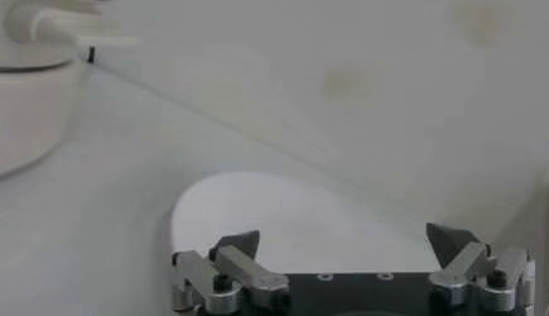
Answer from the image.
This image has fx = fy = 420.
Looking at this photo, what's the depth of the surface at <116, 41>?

About 29.4 centimeters.

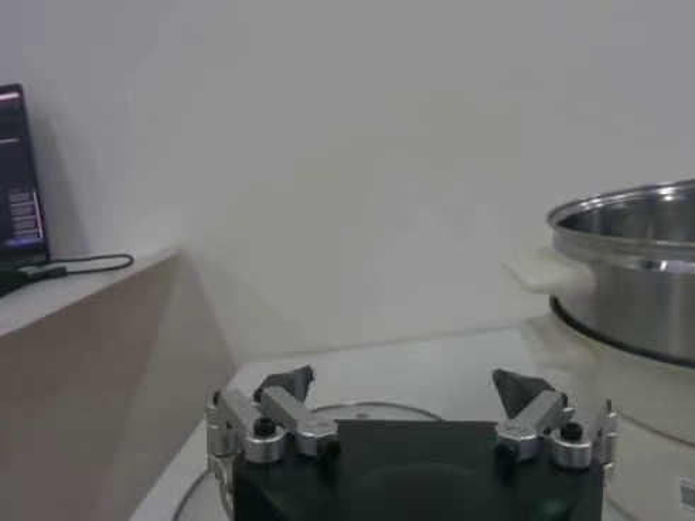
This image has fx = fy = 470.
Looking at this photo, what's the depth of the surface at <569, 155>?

About 63.7 centimeters.

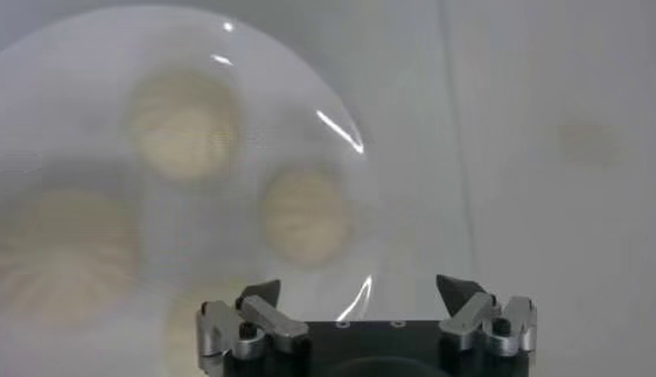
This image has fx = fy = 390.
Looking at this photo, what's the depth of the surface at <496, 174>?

About 41.5 centimeters.

